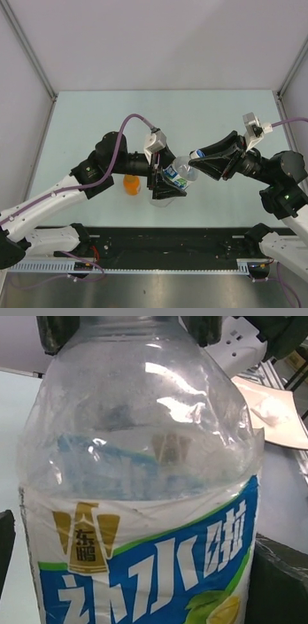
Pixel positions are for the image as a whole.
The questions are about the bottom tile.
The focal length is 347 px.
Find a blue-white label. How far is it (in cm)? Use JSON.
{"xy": [137, 530], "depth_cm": 7.9}
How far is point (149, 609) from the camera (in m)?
0.085
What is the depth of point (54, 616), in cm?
9.0
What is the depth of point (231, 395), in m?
0.091
